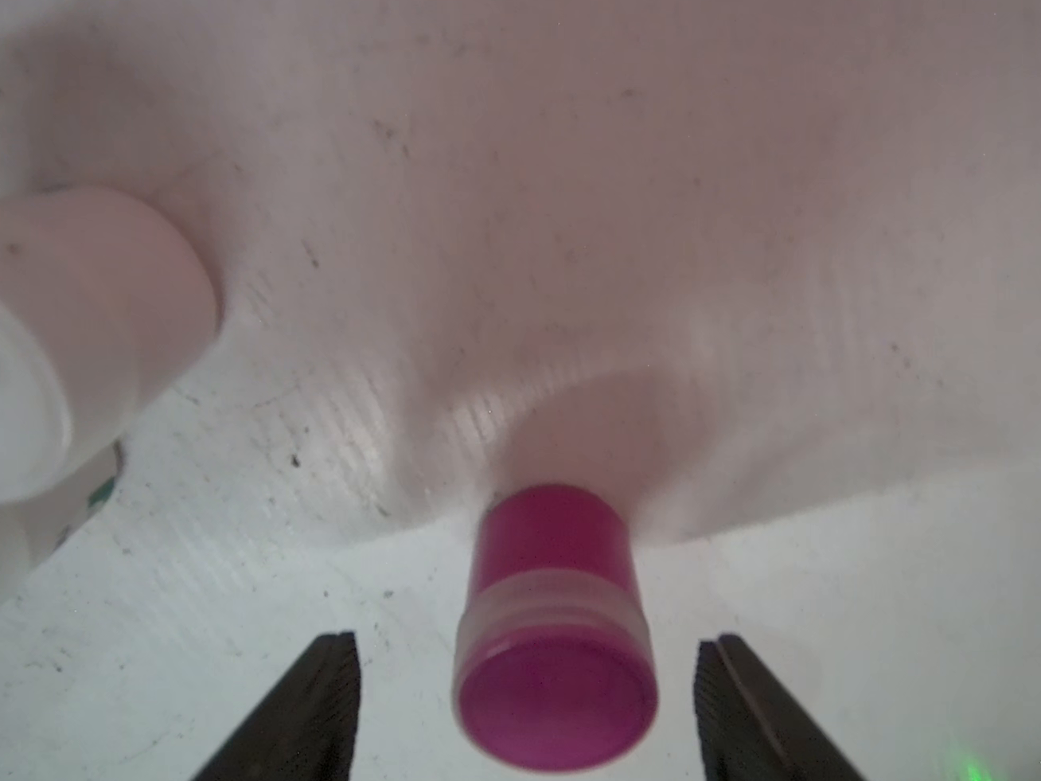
open gripper how much for the magenta can? Give it in inches. Tell me briefly.
The magenta can: about 1.2 inches.
Could you estimate how far the magenta can is from the camera? Give it in inches. Tell me briefly.
3.3 inches or so.
